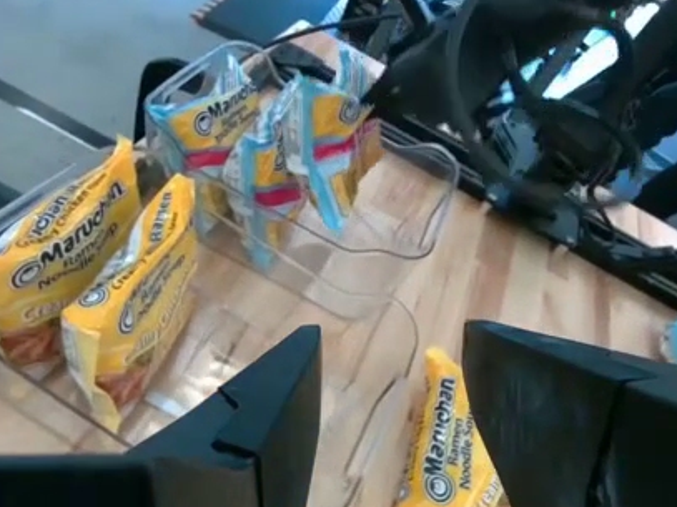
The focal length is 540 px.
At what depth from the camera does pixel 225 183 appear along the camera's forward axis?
1.505 feet

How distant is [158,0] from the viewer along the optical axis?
2.240 m

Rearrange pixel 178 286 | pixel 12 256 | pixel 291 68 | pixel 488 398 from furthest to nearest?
pixel 291 68
pixel 178 286
pixel 12 256
pixel 488 398

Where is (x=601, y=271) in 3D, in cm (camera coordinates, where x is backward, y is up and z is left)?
(-68.0, -2.3, -33.4)

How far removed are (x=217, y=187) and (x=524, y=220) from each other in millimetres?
386

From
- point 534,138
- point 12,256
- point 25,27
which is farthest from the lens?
point 25,27

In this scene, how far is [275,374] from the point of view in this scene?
8.0 centimetres

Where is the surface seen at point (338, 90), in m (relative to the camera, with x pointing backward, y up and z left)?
(-0.403, 0.122, 0.000)

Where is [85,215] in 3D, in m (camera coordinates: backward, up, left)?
(-0.330, 0.023, 0.155)

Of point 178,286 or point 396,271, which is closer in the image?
point 178,286

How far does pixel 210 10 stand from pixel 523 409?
2.563 meters

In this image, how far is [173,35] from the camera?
2.112 metres

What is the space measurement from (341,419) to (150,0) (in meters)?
2.278

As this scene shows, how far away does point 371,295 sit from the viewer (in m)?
0.520

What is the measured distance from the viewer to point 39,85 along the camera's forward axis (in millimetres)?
1677

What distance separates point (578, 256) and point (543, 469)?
0.672 metres

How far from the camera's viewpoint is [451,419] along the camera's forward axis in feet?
1.379

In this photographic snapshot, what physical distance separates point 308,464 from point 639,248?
706 mm

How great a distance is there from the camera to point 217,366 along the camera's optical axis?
0.417 metres

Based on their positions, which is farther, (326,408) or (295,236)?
(295,236)

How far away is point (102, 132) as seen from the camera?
1638 millimetres

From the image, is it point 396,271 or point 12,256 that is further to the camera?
point 396,271

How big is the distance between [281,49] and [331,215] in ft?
1.235
